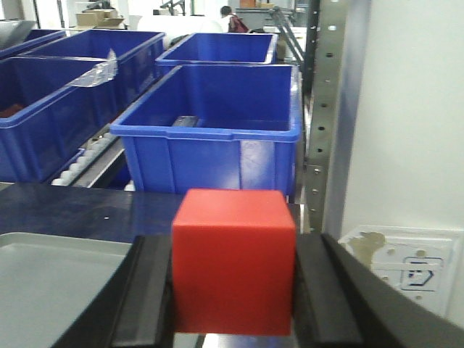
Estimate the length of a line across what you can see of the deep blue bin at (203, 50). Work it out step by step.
Actual span: about 39.6 cm
Opposite edges: (160, 55), (276, 44)
Apparent span = sqrt((276 - 160)^2 + (55 - 44)^2) = 117 px
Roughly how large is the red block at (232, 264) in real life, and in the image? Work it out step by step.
Actual span: about 4.1 cm
Opposite edges: (231, 333), (235, 191)
Apparent span = sqrt((235 - 231)^2 + (333 - 191)^2) = 142 px
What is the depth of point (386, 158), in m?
0.829
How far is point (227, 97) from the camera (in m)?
1.050
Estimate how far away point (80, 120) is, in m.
0.932
